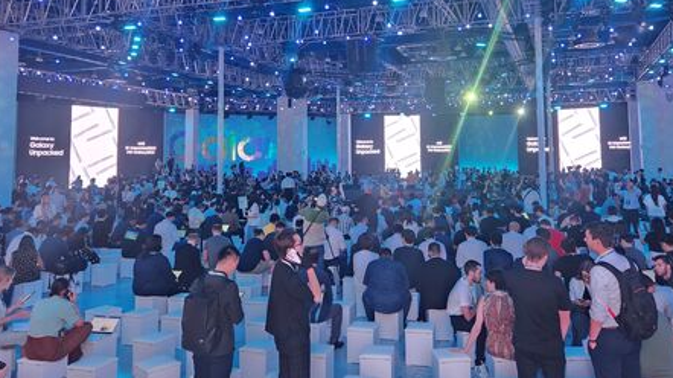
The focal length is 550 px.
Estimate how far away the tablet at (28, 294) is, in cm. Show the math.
Opposite edges: (14, 289), (44, 289)
Actual span ≈ 35.3 cm
Span in the image = 44 - 14 = 30 px
Distance = focal length · actual span / span in the image = 550 · 35.3 / 30 = 647.2 cm
